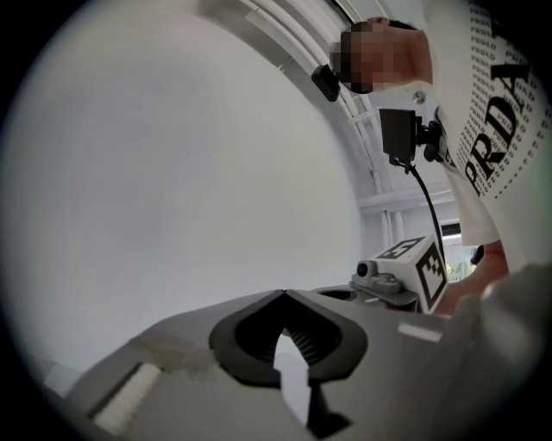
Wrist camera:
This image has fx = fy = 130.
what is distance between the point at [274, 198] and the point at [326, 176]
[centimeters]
Looks like 67.3 centimeters.
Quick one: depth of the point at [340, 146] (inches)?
About 60.2 inches.
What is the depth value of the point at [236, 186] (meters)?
I'd estimate 0.447 meters.
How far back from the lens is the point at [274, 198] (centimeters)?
Its depth is about 57.1 centimeters.
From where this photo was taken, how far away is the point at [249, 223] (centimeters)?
About 46.7 centimeters.
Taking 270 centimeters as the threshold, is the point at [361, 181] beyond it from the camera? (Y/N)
N
